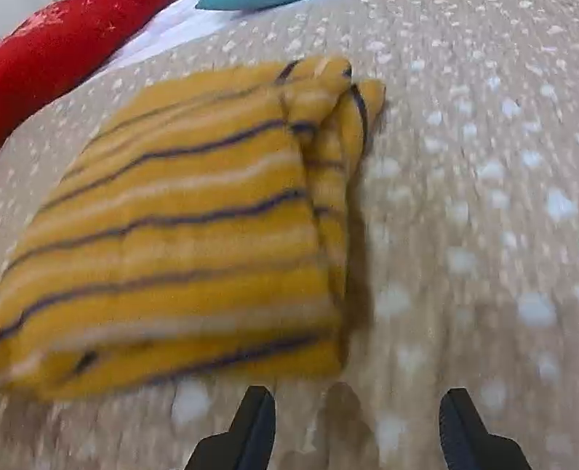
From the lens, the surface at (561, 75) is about 27.2 centimeters away.
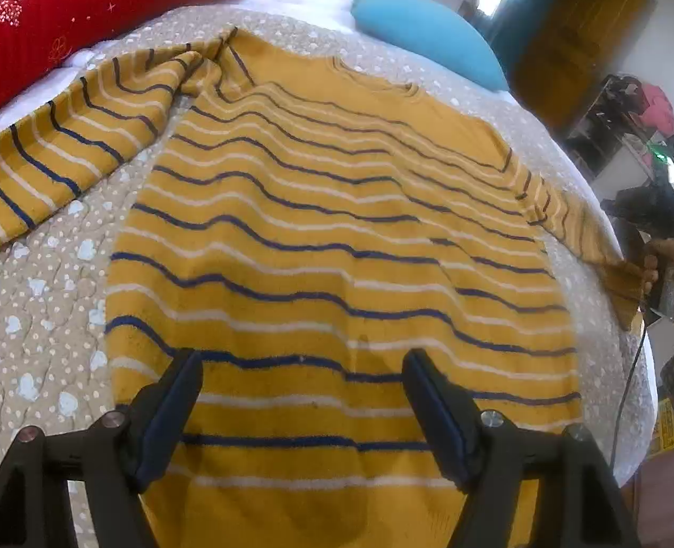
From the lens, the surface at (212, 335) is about 15.0 centimeters away.
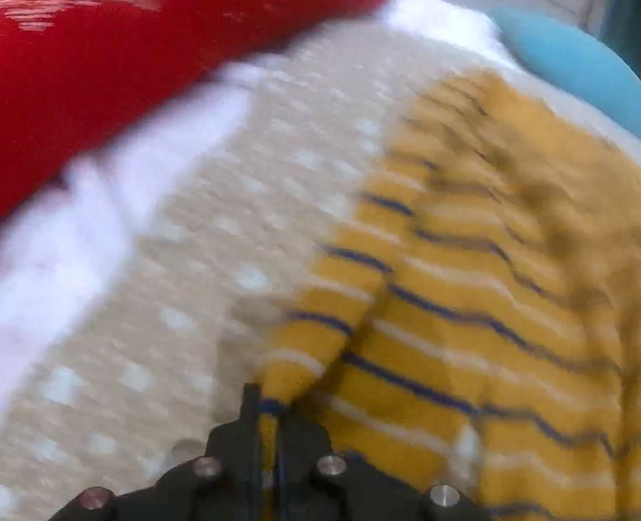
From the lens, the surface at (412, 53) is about 36.1 centimeters away.
